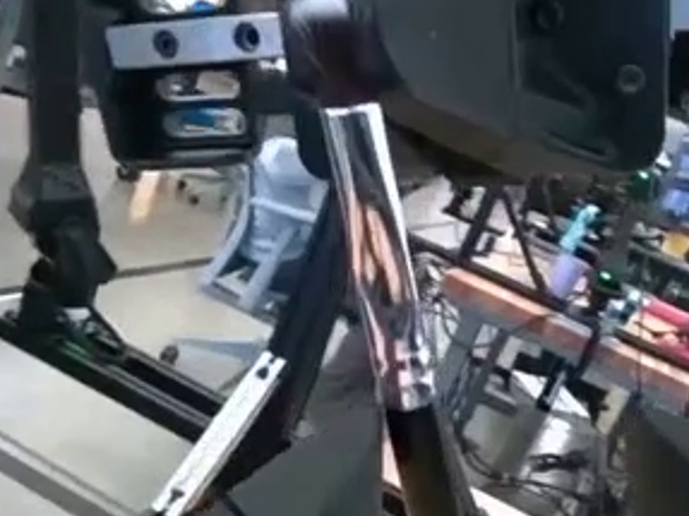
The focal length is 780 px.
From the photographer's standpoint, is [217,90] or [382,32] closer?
[382,32]

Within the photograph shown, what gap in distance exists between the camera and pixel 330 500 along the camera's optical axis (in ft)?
0.243

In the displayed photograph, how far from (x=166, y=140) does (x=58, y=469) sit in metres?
2.064

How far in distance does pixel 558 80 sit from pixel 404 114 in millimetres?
53

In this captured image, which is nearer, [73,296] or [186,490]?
[186,490]

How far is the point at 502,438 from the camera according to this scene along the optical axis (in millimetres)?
2986

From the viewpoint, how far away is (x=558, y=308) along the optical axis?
1.905m

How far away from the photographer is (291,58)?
0.094m

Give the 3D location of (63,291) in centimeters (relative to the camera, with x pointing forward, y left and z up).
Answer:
(74.7, 25.3, -3.2)

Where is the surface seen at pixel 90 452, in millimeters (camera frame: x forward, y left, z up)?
(2190, 683, -531)

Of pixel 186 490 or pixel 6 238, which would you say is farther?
pixel 6 238

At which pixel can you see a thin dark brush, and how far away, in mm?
[399, 392], 100 mm

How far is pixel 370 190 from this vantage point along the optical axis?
93mm

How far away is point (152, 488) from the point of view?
6.931 feet

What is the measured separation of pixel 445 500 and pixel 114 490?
6.959 feet

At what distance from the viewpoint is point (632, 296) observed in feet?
6.596

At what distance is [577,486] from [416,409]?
2823 mm

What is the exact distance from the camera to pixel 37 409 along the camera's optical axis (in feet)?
7.597
